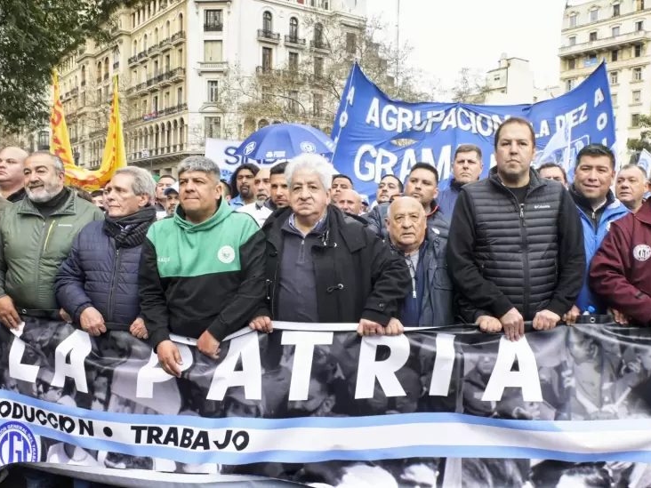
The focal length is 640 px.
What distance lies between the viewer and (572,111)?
23.2ft

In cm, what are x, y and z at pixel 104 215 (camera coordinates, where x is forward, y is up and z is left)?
(418, 18, 141)

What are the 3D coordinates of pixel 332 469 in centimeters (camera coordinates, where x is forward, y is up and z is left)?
(332, -117, -4)

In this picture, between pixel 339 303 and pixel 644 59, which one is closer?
pixel 339 303

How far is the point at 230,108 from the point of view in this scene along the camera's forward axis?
3271 centimetres

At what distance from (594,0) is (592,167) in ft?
269

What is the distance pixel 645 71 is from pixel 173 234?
237 ft

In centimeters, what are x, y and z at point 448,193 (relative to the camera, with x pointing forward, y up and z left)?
(534, 43, -104)

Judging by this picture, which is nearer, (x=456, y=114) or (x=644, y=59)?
(x=456, y=114)

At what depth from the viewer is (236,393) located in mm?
3483

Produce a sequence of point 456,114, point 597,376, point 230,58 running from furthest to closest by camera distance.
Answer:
point 230,58, point 456,114, point 597,376

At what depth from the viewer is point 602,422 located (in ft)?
10.7

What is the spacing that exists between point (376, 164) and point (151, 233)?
173 inches

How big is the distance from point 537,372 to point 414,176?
2.06 m

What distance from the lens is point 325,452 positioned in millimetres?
3342

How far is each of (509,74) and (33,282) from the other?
2581 inches

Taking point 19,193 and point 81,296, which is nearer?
point 81,296

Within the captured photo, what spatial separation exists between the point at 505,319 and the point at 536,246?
1.44ft

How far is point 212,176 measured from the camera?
3572 mm

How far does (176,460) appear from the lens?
3.44m

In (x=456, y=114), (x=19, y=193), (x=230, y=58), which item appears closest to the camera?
(x=19, y=193)

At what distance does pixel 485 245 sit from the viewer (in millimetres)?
3436

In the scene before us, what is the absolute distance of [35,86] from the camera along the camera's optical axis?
12.5 m
